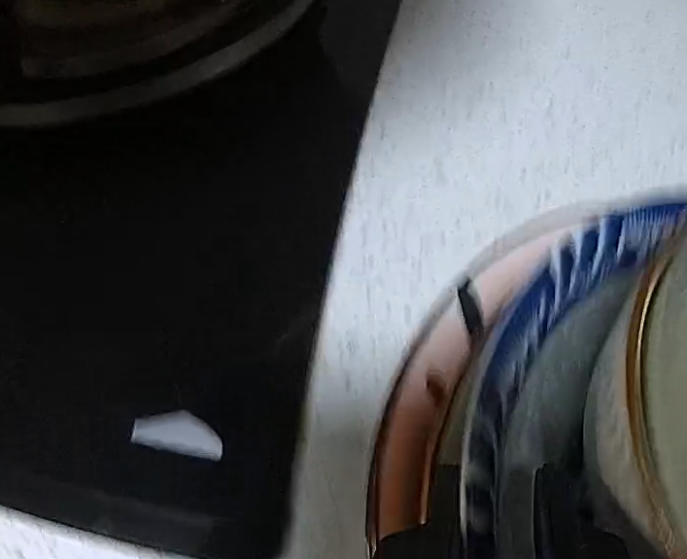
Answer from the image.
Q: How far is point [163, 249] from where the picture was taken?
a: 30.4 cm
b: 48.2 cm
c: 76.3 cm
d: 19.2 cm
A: d
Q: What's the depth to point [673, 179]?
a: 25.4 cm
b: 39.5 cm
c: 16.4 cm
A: a
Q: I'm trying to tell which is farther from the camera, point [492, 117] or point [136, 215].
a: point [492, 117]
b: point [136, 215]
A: a
